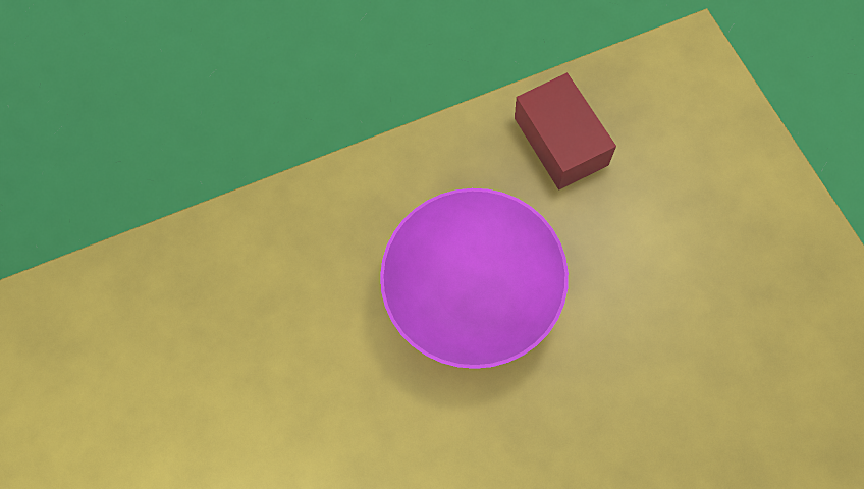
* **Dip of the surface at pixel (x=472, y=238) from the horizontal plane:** 34°
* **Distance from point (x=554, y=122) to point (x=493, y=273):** 0.15 metres
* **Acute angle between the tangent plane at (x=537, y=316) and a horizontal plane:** 51°
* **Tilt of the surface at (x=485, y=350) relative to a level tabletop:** 49°
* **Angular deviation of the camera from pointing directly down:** 20°
